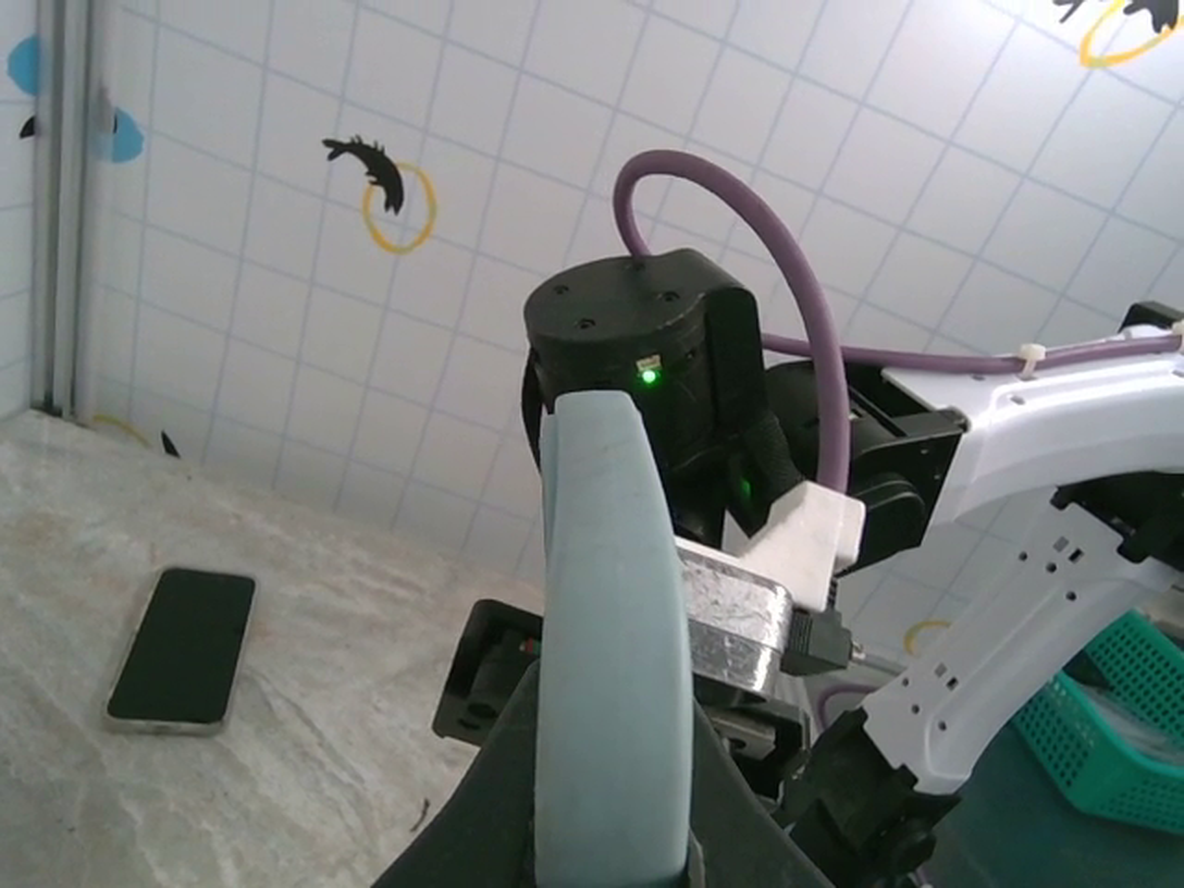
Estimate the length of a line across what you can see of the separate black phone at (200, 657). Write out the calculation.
Actual size ≈ 7.3 cm
Opposite edges: (132, 641), (238, 666)
Apparent size = √((238 - 132)² + (666 - 641)²) = 109 px
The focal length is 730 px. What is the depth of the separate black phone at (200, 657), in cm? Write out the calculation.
Depth = focal length × actual size / apparent size = 730 × 7.3 / 109 = 48.9 cm
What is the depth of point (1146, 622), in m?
0.843
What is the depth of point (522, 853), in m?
0.056
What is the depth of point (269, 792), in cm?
45.4
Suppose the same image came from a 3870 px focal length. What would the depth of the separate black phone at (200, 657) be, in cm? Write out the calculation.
Depth = focal length × actual size / apparent size = 3870 × 7.3 / 109 = 259.2 cm
